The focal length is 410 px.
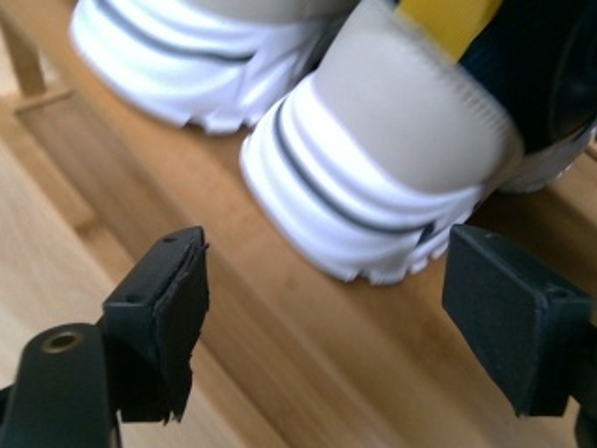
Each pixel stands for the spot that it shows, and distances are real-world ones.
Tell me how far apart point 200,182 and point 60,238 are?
0.723ft

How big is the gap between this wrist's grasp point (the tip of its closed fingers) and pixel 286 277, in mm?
27

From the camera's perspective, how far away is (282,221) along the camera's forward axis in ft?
0.455

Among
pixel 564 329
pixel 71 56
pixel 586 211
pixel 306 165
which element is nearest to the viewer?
pixel 564 329

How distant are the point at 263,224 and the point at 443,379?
0.257 feet

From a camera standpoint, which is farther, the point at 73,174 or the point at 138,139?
the point at 73,174

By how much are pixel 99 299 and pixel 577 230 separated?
0.986 ft

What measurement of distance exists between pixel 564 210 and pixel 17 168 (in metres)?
0.382

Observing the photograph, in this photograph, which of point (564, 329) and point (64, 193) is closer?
point (564, 329)

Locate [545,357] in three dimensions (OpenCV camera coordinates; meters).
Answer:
(0.041, 0.022, 0.067)

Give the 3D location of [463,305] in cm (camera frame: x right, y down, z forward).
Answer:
(3.7, 1.8, 9.0)

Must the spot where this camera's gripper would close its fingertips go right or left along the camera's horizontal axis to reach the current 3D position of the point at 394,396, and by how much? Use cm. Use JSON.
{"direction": "right", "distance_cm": 2.2}

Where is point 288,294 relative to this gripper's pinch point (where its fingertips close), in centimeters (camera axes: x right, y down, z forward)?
(-1.1, 1.6, 1.8)

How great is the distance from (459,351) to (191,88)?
12.9 centimetres

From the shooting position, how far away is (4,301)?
0.894ft

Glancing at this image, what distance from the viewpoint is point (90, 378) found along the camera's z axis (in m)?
0.056

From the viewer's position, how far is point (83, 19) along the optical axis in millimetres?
140

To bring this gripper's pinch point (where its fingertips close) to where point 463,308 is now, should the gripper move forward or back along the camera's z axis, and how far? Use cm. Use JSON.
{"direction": "back", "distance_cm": 2.2}

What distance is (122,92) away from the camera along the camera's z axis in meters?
0.140

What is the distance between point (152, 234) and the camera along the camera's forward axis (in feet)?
1.064

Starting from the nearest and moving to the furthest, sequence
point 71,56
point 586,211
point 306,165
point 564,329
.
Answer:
point 564,329 → point 306,165 → point 71,56 → point 586,211

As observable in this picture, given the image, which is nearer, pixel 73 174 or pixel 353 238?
pixel 353 238

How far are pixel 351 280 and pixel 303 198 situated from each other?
34mm

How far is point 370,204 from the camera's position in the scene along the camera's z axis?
0.127m

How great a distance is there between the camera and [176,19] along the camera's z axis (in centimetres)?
12.8

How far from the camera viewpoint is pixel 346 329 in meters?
0.131

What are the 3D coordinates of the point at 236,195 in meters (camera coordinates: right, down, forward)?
(-0.022, -0.010, 0.144)
